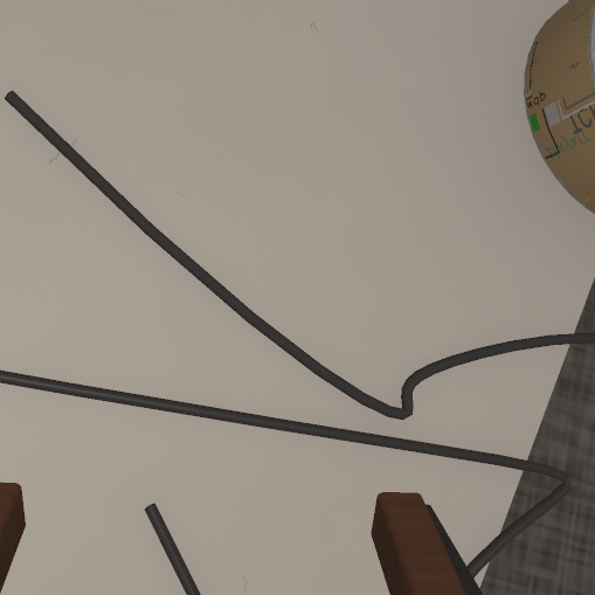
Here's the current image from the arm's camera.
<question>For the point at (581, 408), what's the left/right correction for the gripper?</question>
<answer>11.9 cm to the right</answer>
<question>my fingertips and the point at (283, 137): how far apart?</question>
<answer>12.2 cm</answer>
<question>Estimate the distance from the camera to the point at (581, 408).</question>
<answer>19.4 cm</answer>
